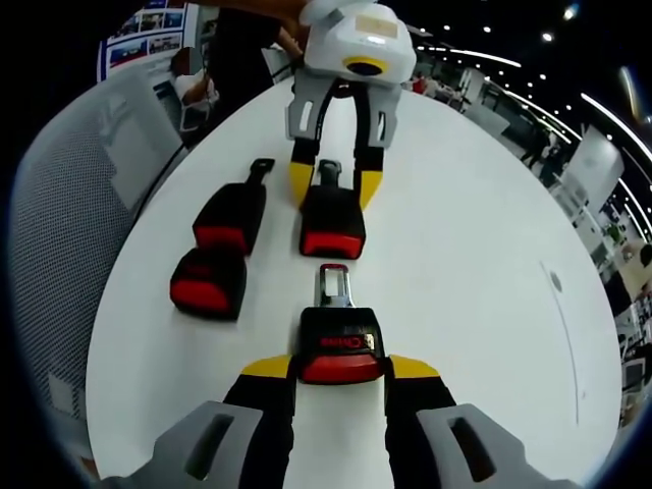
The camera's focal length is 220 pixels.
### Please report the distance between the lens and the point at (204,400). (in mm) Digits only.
100

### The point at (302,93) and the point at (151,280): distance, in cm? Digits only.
21

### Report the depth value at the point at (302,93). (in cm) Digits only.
14

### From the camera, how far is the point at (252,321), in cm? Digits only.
14

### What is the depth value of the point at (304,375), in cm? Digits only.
10

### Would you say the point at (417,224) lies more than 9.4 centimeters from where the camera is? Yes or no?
Yes

